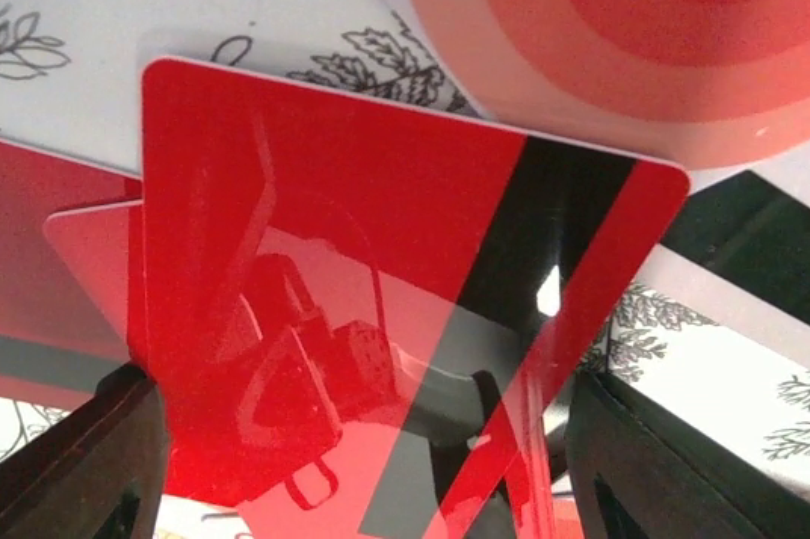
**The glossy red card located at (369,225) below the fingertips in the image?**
no

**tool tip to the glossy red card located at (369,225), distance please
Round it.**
4 centimetres

